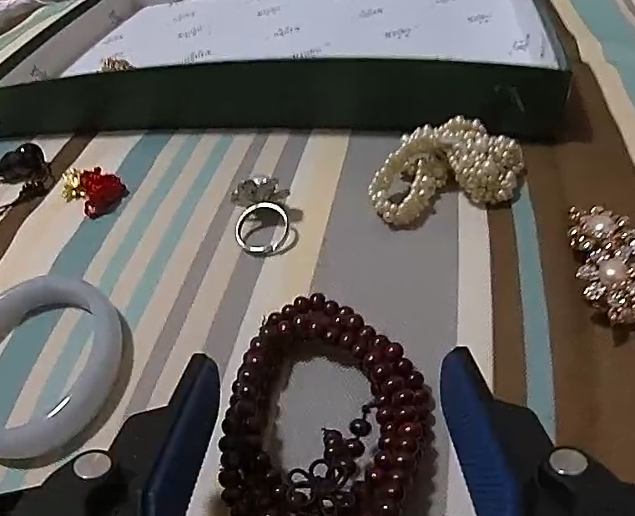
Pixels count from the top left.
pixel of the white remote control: not in frame
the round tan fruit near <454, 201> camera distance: round tan fruit not found
